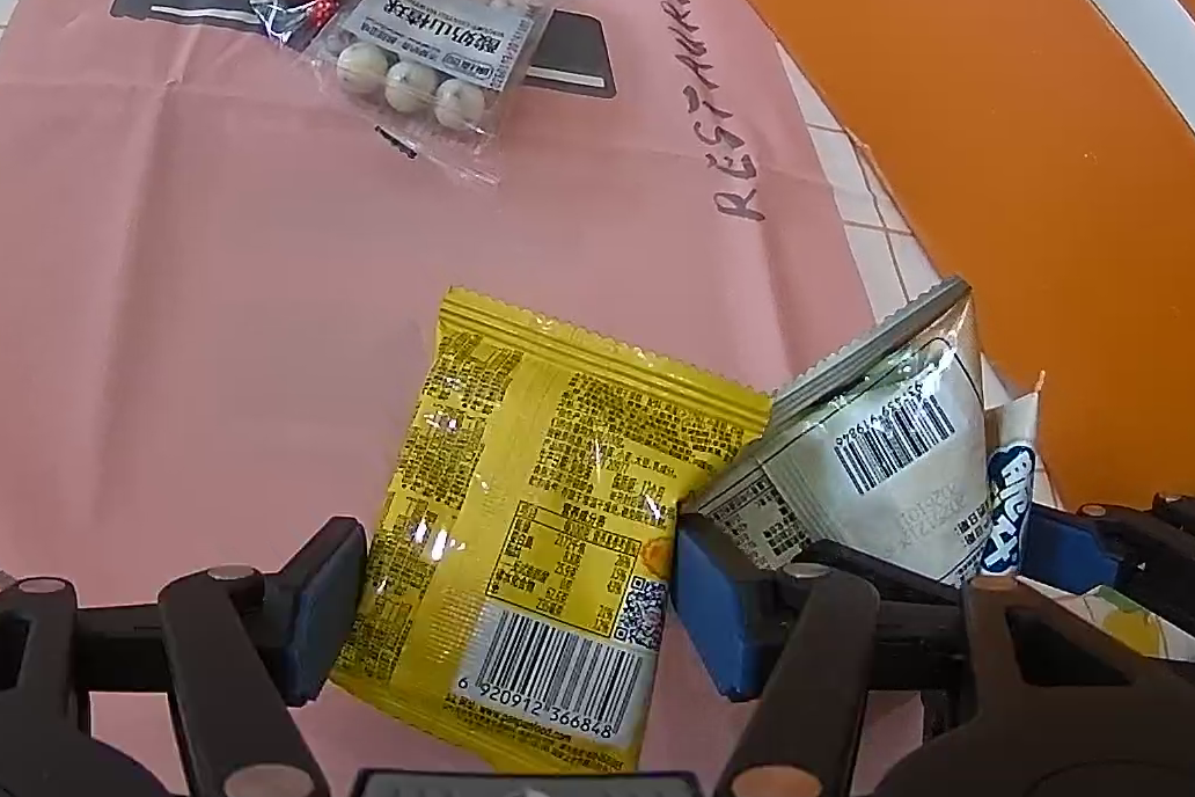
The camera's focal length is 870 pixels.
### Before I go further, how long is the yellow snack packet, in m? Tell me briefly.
close to 0.077 m

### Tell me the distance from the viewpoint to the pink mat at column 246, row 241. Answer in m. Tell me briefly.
Looks like 0.221 m.

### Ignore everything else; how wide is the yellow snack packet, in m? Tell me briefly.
I'd put it at 0.051 m.

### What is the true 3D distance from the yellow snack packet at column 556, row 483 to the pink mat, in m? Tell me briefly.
Roughly 0.119 m in a straight line.

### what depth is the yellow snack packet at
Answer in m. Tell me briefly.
Roughly 0.148 m from the viewpoint.

